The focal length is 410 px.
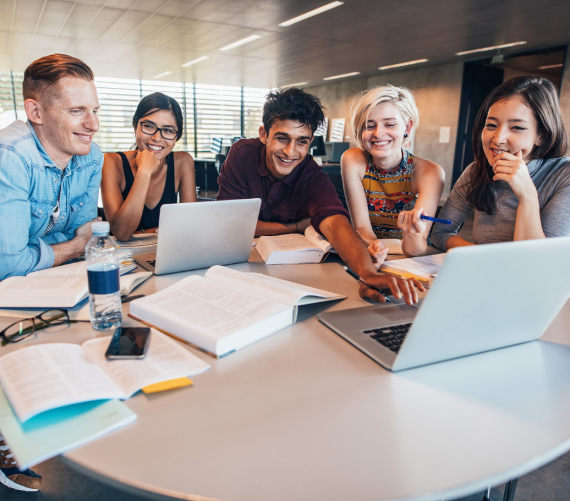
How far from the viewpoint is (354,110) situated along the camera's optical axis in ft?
6.37

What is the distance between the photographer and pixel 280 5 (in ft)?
15.5

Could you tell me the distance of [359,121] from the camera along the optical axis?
6.19 feet

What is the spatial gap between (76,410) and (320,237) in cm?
116

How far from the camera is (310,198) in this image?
6.37 feet

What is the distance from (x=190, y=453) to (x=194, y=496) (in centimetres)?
7

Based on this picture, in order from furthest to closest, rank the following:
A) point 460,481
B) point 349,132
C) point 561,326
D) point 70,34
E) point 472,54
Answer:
point 349,132 → point 472,54 → point 70,34 → point 561,326 → point 460,481

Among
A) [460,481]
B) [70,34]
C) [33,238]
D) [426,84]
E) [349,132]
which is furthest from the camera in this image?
[349,132]

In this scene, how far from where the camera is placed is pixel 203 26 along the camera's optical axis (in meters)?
5.72

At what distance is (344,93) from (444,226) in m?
9.96

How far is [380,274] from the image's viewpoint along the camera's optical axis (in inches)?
45.3

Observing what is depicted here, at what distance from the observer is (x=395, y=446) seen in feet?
1.82

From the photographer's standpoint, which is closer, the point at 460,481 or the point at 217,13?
the point at 460,481

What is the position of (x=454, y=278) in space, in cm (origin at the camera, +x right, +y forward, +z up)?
(25, 62, -4)

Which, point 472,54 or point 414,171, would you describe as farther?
point 472,54

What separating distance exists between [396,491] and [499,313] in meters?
0.40

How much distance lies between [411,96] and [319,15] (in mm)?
3914

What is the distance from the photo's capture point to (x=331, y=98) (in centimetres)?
1126

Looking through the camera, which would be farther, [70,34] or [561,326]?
[70,34]

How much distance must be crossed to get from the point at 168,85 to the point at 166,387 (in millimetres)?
10920

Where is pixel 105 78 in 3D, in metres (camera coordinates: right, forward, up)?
(-4.09, 9.43, 3.92)

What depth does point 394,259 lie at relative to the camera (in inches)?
58.5

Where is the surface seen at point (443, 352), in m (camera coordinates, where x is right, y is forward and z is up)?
(0.29, 0.75, -0.18)
